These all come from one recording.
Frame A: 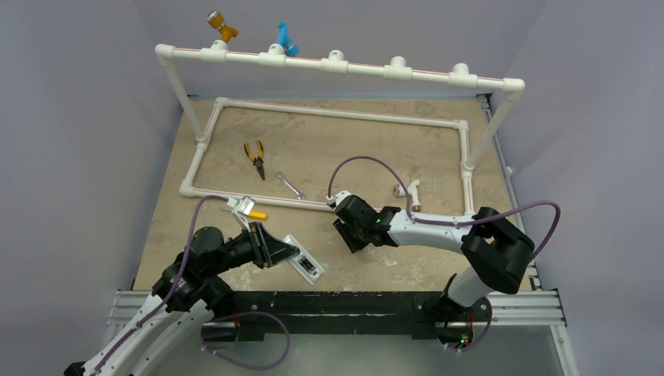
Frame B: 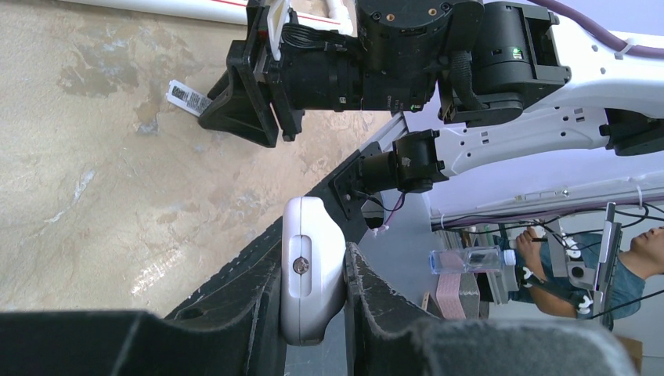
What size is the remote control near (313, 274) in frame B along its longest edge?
48 mm.
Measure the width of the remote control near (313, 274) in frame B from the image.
20 mm.
